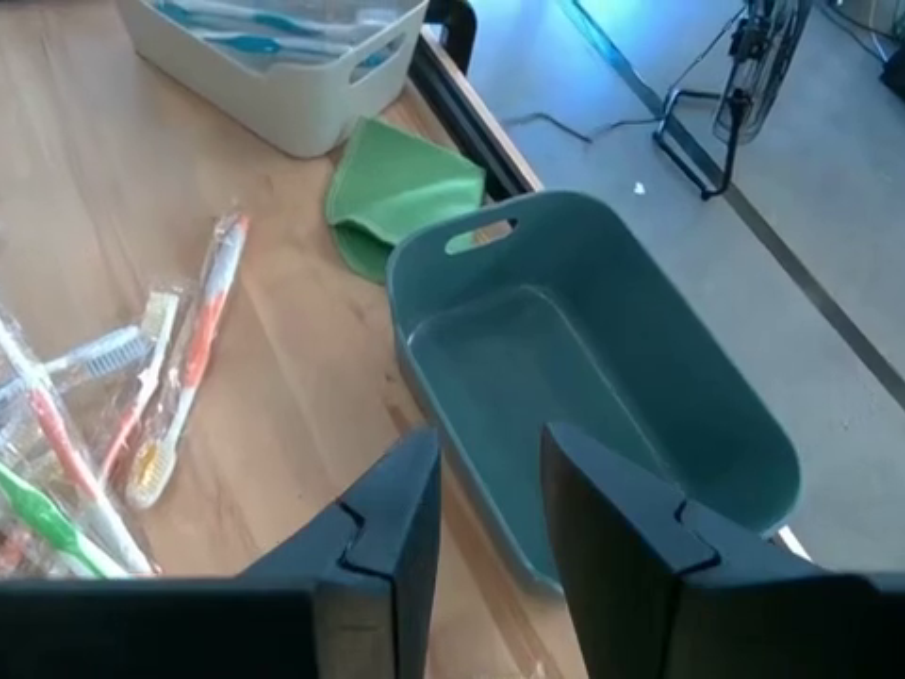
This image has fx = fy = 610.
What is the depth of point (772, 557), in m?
0.060
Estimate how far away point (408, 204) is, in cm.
39.5
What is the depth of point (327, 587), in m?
0.037
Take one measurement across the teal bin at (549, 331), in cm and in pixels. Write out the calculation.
Actual span ~ 14.8 cm
Edges: (453, 461), (700, 322)
Apparent span = sqrt((700 - 453)**2 + (461 - 322)**2) = 283 px
